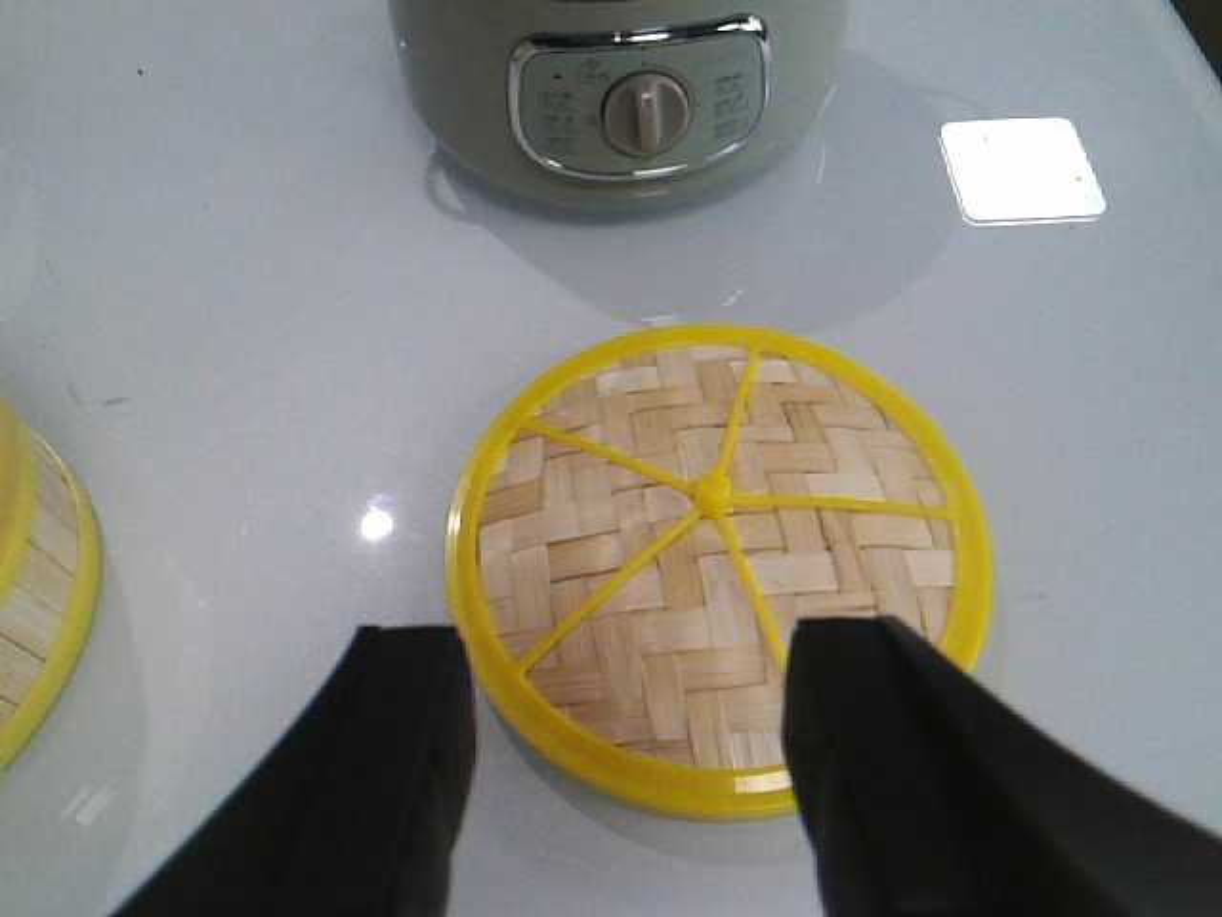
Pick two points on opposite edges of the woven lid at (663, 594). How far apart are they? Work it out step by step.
Actual size ~ 22.0 cm
Edges: (511, 720), (904, 398)
Apparent size = sqrt((904 - 511)**2 + (720 - 398)**2) = 508 px
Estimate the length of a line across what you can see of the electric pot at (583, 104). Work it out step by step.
Actual size ~ 21.5 cm
Edges: (415, 104), (823, 104)
Apparent size = 823 - 415 = 408 px
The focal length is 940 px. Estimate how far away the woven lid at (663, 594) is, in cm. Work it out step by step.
Distance = focal length * actual size / apparent size = 940 * 22.0 / 508 = 40.7 cm
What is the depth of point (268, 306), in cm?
49.6
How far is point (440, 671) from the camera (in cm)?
9.6
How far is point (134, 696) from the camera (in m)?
0.382
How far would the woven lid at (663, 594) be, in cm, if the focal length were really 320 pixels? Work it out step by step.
Distance = focal length * actual size / apparent size = 320 * 22.0 / 508 = 13.9 cm
